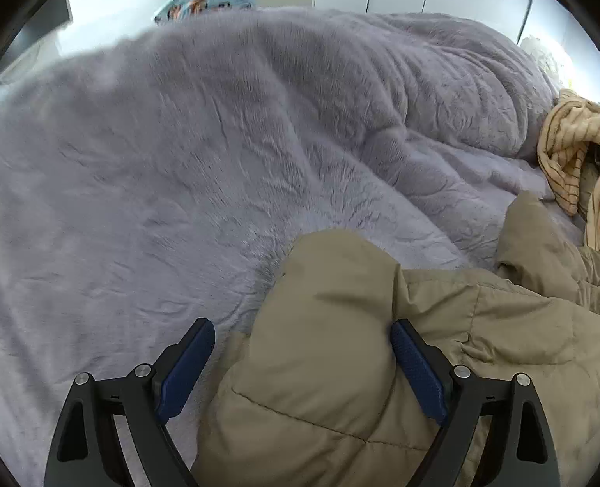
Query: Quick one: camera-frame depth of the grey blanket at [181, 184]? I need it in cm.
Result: 12.3
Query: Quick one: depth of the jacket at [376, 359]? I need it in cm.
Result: 8.4
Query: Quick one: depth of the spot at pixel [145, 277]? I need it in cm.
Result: 10.8
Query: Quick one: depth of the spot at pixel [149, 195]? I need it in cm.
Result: 11.5
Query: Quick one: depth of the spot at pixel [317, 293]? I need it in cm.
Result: 9.2
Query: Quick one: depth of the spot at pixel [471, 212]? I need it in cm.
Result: 15.1
